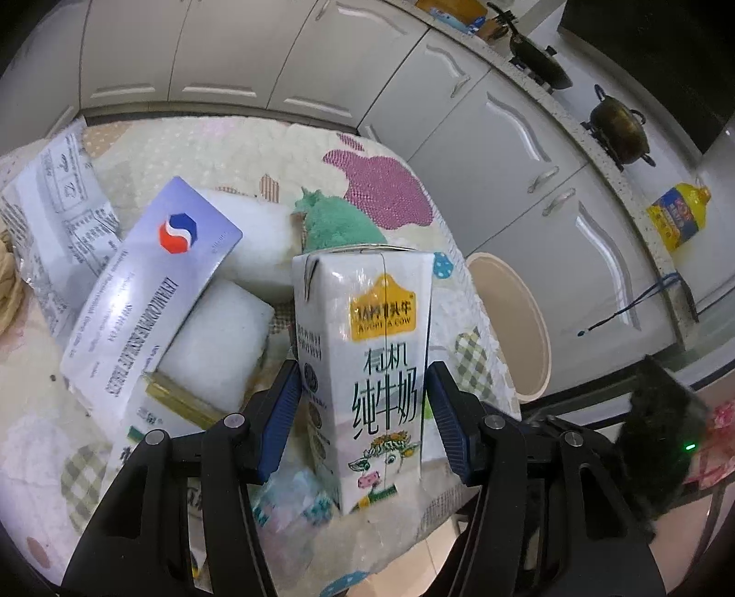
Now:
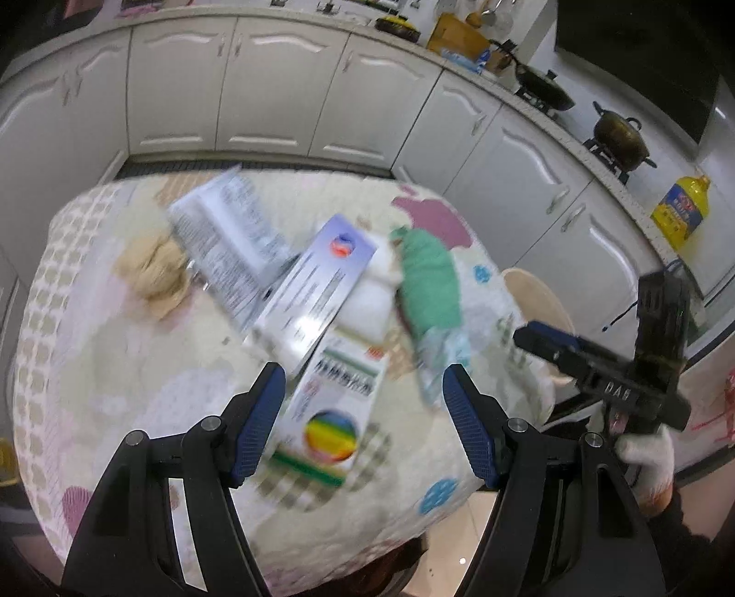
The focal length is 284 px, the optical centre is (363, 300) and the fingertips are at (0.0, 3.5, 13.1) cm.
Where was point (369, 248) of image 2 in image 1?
[227, 233]
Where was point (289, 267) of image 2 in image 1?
[99, 274]
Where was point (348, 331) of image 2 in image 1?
[172, 386]
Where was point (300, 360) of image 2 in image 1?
[117, 426]
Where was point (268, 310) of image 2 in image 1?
[71, 348]
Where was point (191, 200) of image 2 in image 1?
[18, 176]
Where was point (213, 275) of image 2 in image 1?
[35, 284]
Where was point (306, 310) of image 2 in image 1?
[117, 349]
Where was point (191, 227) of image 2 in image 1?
[14, 214]
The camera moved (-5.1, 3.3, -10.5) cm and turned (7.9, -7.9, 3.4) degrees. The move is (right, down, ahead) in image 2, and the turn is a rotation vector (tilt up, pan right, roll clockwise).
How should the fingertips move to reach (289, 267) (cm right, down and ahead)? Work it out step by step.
Match in image 1: (99, 274)
Lens distortion: too large to triangulate
Depth ≈ 20.9 cm
Right of the camera ≈ -5.6 cm
Down from the camera ≈ -2.6 cm
Offset = (right, down, depth) - fingertips = (-5.6, -2.6, 20.9) - (0.0, 3.5, 13.1) = (-5.6, -6.1, 7.8) cm
If I closed now, would that point be between the fingertips? no
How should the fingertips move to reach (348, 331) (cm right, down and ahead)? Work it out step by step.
Match in image 1: (172, 386)
Lens distortion: too large to triangulate
Depth ≈ 20.6 cm
Right of the camera = (x - centre x) × depth / focal length = (348 - 363) × 20.6 / 284 = -1.1 cm
Down from the camera = (y - centre y) × depth / focal length = (331 - 300) × 20.6 / 284 = 2.2 cm
Offset = (right, down, depth) - fingertips = (-1.1, 2.2, 20.6) - (0.0, 3.5, 13.1) = (-1.1, -1.3, 7.5) cm
If I closed now, would that point be between the fingertips? no
